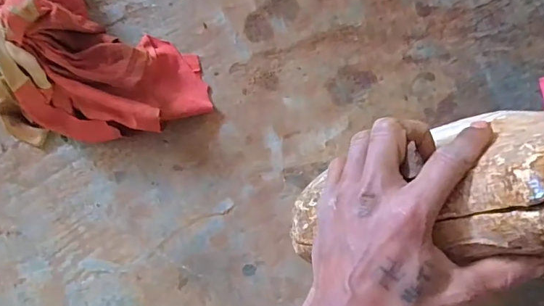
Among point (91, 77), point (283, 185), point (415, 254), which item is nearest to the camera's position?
point (415, 254)

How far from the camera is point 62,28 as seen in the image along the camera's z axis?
437 mm

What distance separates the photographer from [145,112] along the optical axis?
45.0 cm

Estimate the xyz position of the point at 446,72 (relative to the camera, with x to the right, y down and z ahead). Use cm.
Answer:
(20.2, -9.2, 52.6)

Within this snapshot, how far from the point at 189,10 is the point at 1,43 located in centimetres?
20.1

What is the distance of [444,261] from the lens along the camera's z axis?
0.27 m

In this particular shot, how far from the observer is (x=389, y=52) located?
525mm

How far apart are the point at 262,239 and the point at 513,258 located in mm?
266

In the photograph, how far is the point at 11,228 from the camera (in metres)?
0.47

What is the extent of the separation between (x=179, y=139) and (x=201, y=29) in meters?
0.13

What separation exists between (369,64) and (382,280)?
31.2 centimetres

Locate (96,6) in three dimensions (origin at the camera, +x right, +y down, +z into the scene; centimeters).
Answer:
(-20.1, -16.6, 49.5)

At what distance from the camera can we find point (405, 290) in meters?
0.27

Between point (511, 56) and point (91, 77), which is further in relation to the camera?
point (511, 56)

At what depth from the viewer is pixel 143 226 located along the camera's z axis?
1.583 ft

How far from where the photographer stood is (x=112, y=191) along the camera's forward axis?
0.48 m

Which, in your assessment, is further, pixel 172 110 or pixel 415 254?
pixel 172 110

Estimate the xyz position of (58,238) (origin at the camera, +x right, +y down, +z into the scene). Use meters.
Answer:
(-0.237, 0.096, 0.470)

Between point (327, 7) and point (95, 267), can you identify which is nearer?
point (95, 267)

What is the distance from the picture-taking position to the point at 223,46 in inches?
20.16

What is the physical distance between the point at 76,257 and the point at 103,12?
27.7cm

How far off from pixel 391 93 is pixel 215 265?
28.0 cm

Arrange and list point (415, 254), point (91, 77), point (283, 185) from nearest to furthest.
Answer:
point (415, 254), point (91, 77), point (283, 185)
